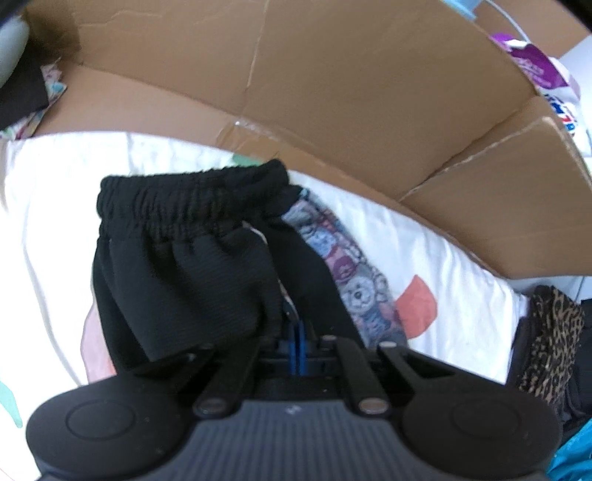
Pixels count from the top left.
range to the point at column 140, row 171 = 8.5 inches
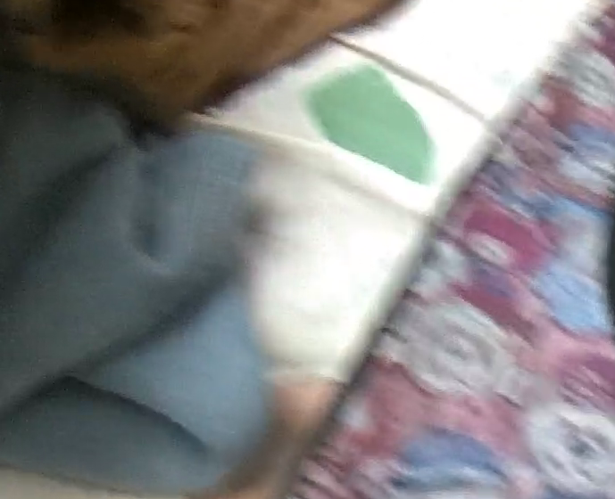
range to the point at column 78, row 237 = 8.2 inches
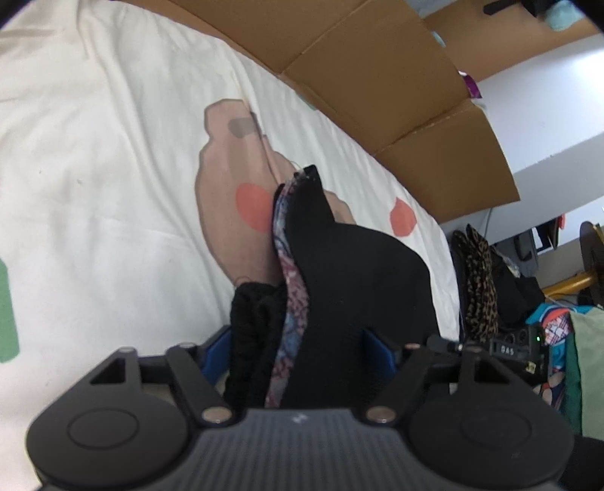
range to the point at column 313, row 73 = 13.4 inches
